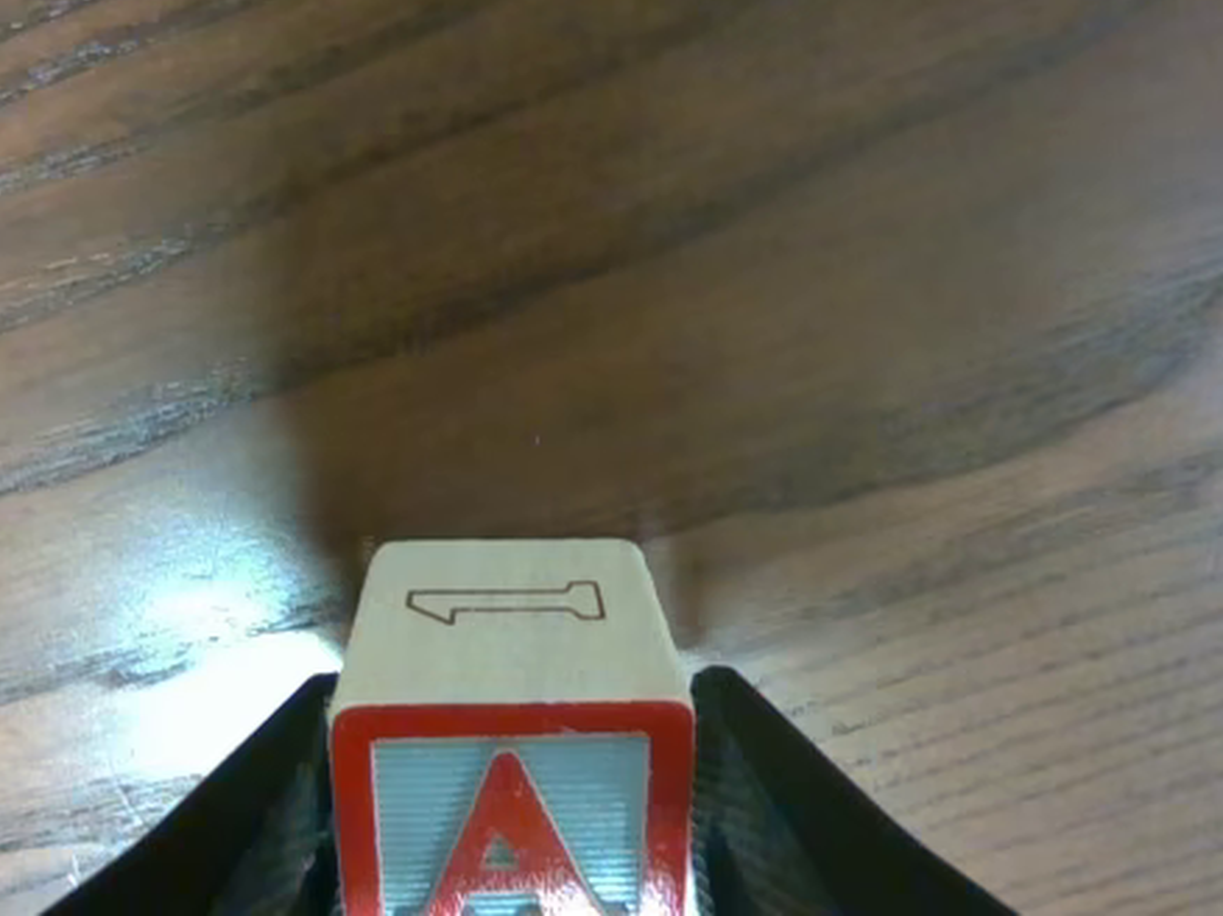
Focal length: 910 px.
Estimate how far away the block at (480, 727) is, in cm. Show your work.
Actual span ≈ 3.0 cm
Edge pixels: (330, 727), (691, 727)
Span in pixels = 691 - 330 = 361 px
Distance from the camera = focal length · actual span / span in pixels = 910 · 3.0 / 361 = 7.6 cm
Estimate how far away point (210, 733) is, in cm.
10.8
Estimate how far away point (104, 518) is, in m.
0.100
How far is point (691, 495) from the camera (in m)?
0.101
